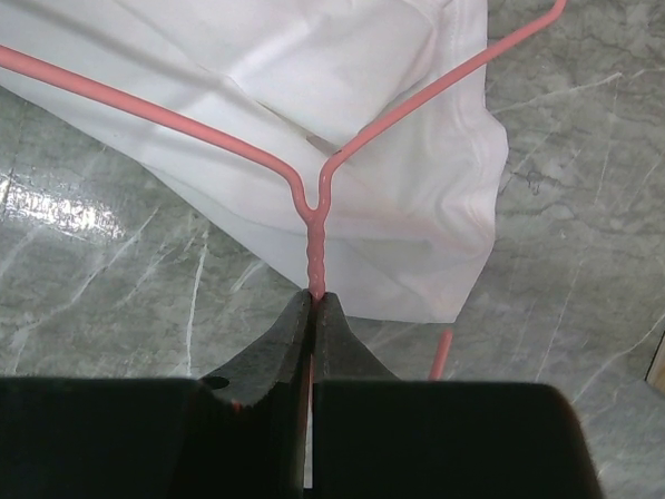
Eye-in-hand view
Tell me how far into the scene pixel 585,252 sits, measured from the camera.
Roughly 25.0 cm
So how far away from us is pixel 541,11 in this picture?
Roughly 20.6 cm
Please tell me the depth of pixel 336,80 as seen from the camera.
Roughly 15.8 cm
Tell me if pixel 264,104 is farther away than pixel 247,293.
Nope
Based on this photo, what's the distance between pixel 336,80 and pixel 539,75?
Roughly 11.8 cm
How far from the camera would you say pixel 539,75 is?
Roughly 21.4 cm
